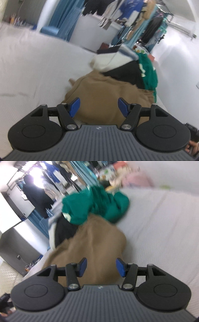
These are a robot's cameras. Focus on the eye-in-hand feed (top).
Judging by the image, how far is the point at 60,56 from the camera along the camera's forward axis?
1.746 ft

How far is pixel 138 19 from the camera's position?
1.247m

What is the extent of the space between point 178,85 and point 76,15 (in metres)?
2.272

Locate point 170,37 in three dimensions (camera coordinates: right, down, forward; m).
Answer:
(1.678, -0.969, 1.599)

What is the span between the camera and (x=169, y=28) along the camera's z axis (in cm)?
163.2

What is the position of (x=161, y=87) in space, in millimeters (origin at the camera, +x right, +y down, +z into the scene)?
(1255, 203, 1605)

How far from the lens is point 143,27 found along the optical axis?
1.385 metres

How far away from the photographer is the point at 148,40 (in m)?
1.597

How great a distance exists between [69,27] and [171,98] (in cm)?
231.0

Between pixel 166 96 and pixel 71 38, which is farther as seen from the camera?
pixel 71 38

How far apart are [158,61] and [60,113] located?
2229mm

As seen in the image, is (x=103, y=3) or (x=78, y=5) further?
(x=78, y=5)

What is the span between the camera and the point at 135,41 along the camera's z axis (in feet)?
5.091

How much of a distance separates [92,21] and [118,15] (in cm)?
77.6

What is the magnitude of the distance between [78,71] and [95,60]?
13.4 cm

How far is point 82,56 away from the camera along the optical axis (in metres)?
0.676

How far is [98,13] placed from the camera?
124.8cm

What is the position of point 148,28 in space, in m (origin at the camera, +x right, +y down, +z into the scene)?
(0.996, -1.015, 1.516)

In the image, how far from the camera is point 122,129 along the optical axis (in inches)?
2.29

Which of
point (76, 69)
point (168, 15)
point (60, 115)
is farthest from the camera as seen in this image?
point (168, 15)

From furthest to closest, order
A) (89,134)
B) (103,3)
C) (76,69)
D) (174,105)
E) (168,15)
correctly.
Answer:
1. (168,15)
2. (174,105)
3. (103,3)
4. (76,69)
5. (89,134)

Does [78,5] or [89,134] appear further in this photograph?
[78,5]

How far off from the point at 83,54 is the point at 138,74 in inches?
17.29
